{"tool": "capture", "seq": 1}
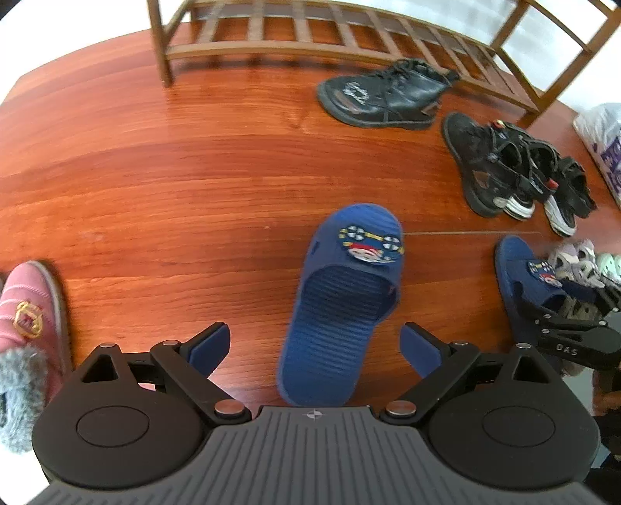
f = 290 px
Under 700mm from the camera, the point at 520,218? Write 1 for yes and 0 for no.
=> 1
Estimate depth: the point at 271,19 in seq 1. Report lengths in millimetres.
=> 410mm
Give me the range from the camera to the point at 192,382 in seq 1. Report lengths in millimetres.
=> 71mm
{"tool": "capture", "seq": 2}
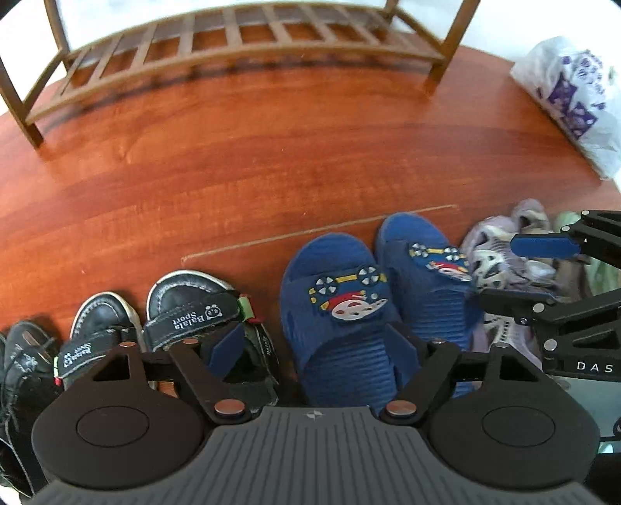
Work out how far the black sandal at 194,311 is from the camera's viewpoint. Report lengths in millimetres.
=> 168mm
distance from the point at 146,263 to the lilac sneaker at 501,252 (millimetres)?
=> 327mm
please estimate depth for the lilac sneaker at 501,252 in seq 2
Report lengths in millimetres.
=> 236mm
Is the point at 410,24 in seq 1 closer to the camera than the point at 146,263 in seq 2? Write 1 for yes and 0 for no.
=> 0
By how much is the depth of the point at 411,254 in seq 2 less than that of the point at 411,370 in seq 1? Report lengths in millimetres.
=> 36mm
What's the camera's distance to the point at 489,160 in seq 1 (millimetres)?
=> 266mm
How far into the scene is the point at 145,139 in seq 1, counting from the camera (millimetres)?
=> 279mm
